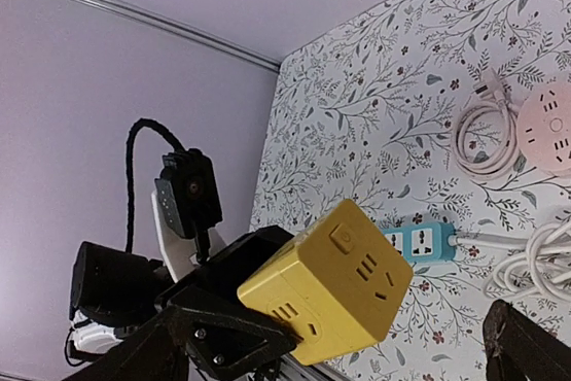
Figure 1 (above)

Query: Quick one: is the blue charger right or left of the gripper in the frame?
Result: right
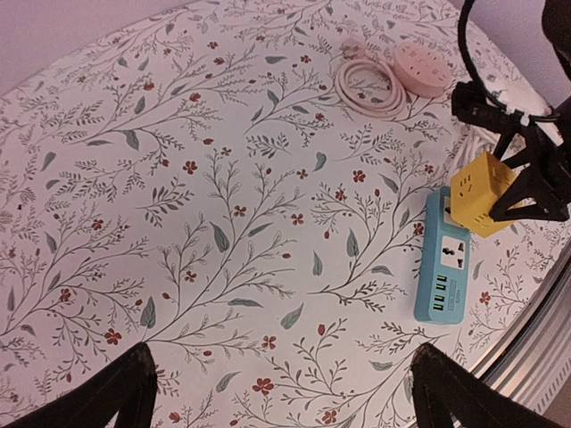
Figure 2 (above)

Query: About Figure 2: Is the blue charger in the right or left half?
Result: right
